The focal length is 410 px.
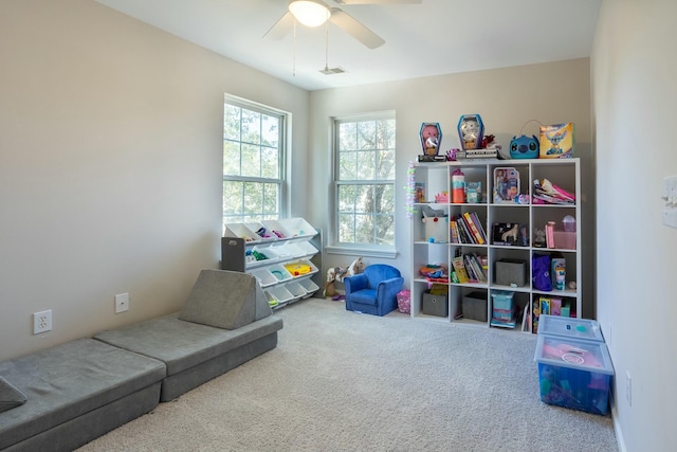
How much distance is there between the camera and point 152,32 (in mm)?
3250

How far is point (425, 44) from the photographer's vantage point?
11.6 ft

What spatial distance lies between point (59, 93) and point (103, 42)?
0.52 meters

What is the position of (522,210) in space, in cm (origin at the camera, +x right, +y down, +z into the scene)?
(181, -16, 405)

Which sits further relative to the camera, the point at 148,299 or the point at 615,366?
the point at 148,299

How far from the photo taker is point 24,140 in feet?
8.17

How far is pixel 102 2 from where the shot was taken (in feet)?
9.42

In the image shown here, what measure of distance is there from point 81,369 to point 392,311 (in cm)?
292

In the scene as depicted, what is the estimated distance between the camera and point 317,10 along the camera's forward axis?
244 cm

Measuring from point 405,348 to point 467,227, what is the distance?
134 cm

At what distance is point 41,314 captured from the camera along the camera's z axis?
2.59 metres

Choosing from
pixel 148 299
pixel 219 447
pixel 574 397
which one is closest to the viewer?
pixel 219 447

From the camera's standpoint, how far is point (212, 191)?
3.85m

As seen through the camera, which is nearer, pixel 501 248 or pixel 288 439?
pixel 288 439

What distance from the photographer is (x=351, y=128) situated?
199 inches

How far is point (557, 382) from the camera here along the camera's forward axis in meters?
2.34

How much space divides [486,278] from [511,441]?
6.75 feet

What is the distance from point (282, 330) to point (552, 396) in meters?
2.17

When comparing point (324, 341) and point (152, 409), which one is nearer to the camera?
point (152, 409)

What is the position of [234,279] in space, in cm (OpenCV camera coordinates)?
(-80, 42, 317)

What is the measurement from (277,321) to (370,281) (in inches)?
65.6

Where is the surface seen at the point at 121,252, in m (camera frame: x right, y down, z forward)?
(-1.62, 0.20, 3.06)

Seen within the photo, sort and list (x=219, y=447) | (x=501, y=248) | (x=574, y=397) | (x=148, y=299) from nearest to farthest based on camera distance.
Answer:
(x=219, y=447), (x=574, y=397), (x=148, y=299), (x=501, y=248)
